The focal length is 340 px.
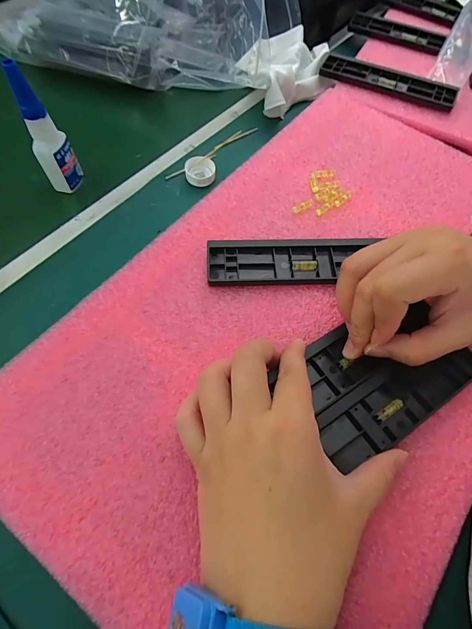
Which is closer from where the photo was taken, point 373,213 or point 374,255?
point 374,255

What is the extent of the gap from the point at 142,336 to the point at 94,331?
36 mm

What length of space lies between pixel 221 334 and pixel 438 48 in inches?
19.90

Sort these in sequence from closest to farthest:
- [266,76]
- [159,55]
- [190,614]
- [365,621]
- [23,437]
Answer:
[190,614], [365,621], [23,437], [266,76], [159,55]

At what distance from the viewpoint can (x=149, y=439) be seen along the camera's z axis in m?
0.220

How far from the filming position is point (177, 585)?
0.183 m

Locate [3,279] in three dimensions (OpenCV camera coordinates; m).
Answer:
(-0.206, -0.031, 0.306)

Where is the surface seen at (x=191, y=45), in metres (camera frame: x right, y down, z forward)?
(-0.059, -0.357, 0.466)

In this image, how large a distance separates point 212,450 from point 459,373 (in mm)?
185

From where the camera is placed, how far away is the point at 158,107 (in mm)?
470

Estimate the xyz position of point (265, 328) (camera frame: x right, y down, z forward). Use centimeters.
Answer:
(2.3, 1.1, 26.3)

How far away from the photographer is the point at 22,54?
1.526 feet

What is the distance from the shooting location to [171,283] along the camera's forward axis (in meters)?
0.279

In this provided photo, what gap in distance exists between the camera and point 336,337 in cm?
24.8

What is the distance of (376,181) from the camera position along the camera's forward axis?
342mm

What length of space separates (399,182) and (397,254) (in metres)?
0.172

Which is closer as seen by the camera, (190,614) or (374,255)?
(190,614)

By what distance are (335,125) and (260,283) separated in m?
0.228

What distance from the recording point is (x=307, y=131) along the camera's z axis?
375mm

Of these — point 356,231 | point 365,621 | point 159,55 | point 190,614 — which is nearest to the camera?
point 190,614

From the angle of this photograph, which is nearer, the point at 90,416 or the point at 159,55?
the point at 90,416

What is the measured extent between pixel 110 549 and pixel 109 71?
19.78 inches

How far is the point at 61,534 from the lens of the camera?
19.3 centimetres
